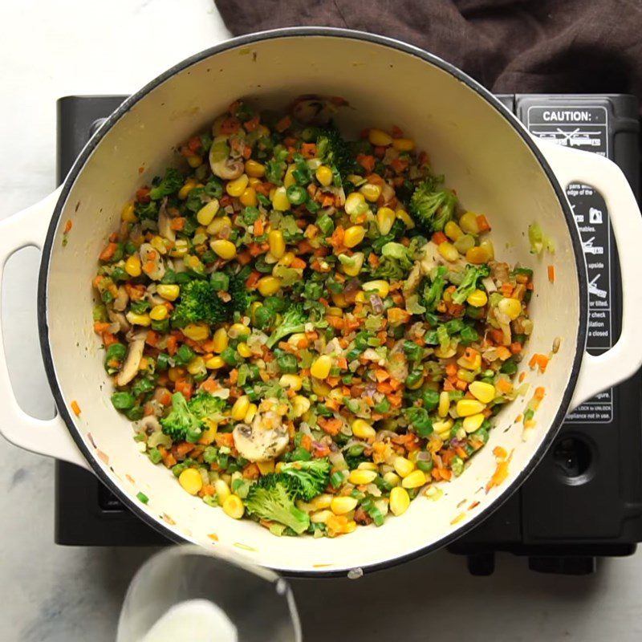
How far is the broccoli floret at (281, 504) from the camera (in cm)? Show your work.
Edge pixels: (247, 514), (308, 514)
Physical span ≈ 3.4 cm
Span in pixels = 308 - 247 = 61 px
Focal length ≈ 1360 px
Distance from the camera = focal length × physical span / span in pixels = 1360 × 3.4 / 61 = 75.8 cm
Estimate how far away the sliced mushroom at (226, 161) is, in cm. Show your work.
Edge pixels: (224, 137), (224, 180)
Physical span ≈ 2.5 cm
Span in pixels = 180 - 137 = 43 px
Distance from the camera = focal length × physical span / span in pixels = 1360 × 2.5 / 43 = 79.1 cm
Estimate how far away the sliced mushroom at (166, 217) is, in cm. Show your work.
Edge pixels: (163, 199), (171, 241)
Physical span ≈ 2.5 cm
Span in pixels = √((171 - 163)² + (241 - 199)²) = 43 px
Distance from the camera = focal length × physical span / span in pixels = 1360 × 2.5 / 43 = 79.1 cm
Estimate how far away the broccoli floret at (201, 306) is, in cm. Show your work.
Edge pixels: (173, 309), (232, 309)
Physical span ≈ 3.4 cm
Span in pixels = 232 - 173 = 59 px
Distance from the camera = focal length × physical span / span in pixels = 1360 × 3.4 / 59 = 78.4 cm
